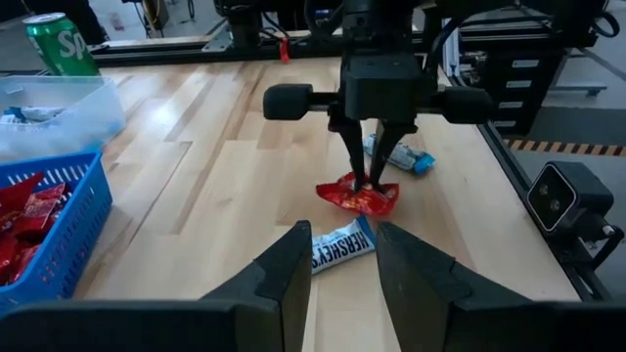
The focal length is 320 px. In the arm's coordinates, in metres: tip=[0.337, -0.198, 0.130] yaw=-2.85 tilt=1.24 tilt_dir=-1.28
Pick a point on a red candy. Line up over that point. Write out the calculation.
Red candy: at (373, 203)
Where the gripper would land: below the picture
Error right in the picture ≈ 0.041 m
Error up in the picture ≈ 0.135 m
Picture right, in the arm's axes = (cos(yaw), sin(yaw)) = (cos(-2.85), sin(-2.85)) = (-0.958, -0.287)
Picture up, in the arm's axes = (-sin(yaw), cos(yaw)) = (0.287, -0.958)
Move = error right · picture right + error up · picture up = 0.041 · (-0.958, -0.287) + 0.135 · (0.287, -0.958) = (-0.001, -0.141) m
Target = tip + move = (0.337, -0.198) + (-0.001, -0.141) = (0.336, -0.339) m
Distance to move = √((-0.001)² + (-0.141)²) = 0.141 m
Already lined up (within 0.02 m)? 0.141 ≥ 0.02, so no
